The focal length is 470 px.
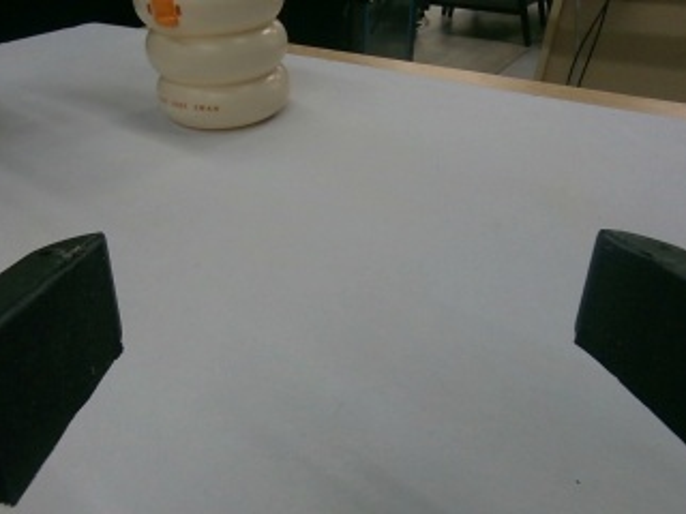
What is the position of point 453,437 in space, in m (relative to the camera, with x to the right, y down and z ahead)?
(0.035, 0.058, 0.151)

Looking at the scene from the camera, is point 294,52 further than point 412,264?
Yes

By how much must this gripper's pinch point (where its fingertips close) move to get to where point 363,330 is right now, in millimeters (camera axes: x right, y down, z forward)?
(6, 23, 74)

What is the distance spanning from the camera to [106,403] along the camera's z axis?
0.16 meters

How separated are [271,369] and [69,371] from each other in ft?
0.35

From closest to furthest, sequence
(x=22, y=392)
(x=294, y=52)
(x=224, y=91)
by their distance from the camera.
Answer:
(x=22, y=392)
(x=224, y=91)
(x=294, y=52)

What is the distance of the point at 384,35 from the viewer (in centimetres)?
204.6

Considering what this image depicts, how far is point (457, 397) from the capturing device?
163 millimetres

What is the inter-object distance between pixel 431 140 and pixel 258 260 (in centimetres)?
16.6

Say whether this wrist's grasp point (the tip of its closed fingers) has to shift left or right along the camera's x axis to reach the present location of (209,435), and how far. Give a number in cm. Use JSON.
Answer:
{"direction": "left", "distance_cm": 4.6}

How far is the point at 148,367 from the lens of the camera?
0.17m

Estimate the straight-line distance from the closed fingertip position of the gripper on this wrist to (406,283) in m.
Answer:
0.10

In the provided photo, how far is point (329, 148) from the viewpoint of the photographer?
0.31 metres

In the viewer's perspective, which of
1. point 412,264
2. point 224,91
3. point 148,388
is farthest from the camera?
point 224,91

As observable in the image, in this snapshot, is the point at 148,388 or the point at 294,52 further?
the point at 294,52

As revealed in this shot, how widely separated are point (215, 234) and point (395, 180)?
11.1 cm

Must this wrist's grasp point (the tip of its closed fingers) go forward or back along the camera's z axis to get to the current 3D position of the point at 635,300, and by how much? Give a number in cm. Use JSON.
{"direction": "back", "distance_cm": 3.2}

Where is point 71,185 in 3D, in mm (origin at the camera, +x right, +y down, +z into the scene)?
(-168, -45, 278)

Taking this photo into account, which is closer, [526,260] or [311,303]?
[311,303]

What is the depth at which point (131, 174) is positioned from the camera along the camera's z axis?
0.947ft

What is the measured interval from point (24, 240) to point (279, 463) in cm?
18.7

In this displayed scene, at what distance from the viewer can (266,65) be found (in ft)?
1.06

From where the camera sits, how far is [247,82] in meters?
0.33

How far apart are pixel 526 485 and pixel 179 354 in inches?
4.95

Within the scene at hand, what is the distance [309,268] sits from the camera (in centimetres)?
21.7

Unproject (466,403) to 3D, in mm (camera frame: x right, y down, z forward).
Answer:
(42, 50, 161)

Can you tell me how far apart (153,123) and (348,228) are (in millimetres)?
208
